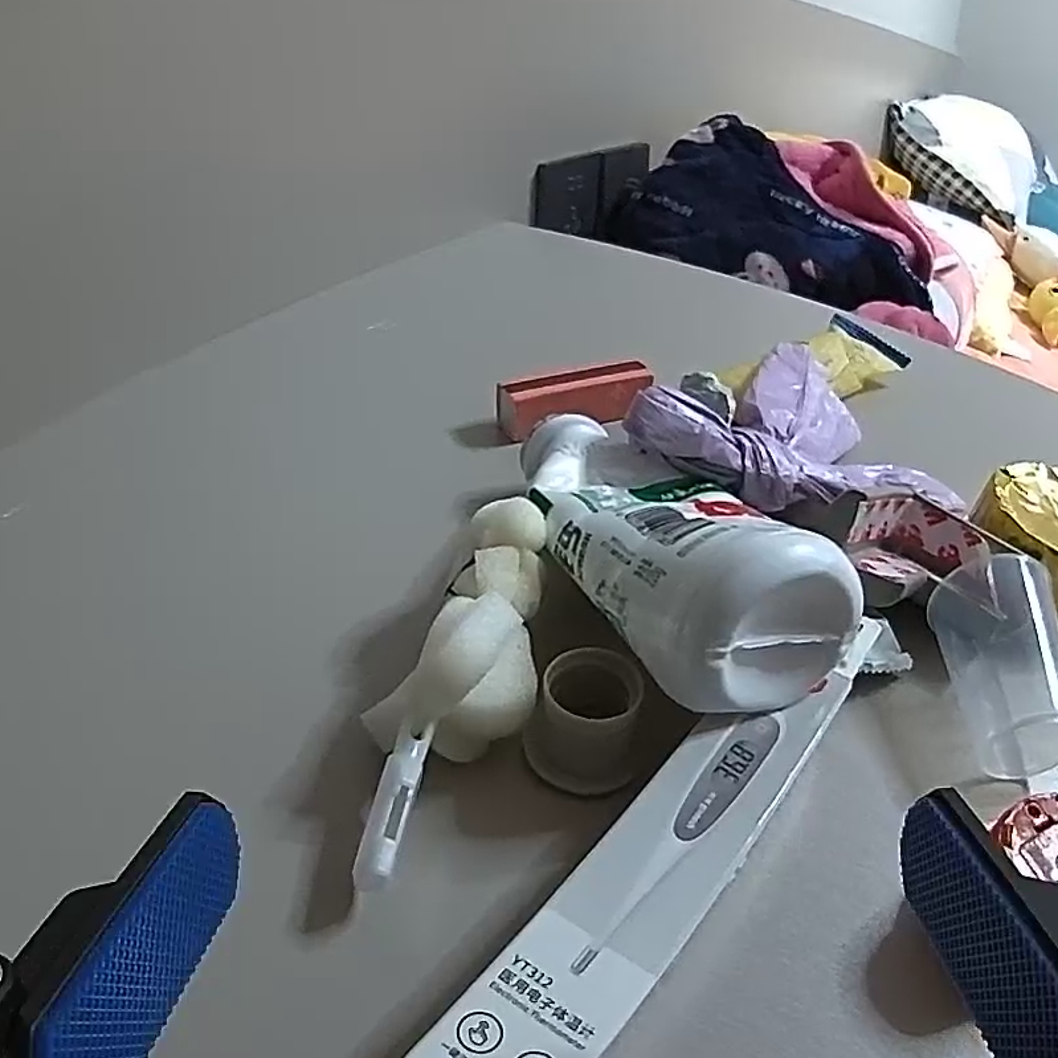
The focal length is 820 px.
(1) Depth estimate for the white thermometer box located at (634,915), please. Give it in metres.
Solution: 0.163 metres
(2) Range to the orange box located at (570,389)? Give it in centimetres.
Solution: 33.0 centimetres
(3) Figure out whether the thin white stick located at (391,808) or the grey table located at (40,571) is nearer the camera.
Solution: the thin white stick
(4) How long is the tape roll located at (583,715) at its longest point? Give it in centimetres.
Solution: 3.8 centimetres
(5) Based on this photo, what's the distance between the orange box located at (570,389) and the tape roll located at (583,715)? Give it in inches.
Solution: 6.5 inches
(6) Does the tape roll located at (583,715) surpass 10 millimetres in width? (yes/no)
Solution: yes
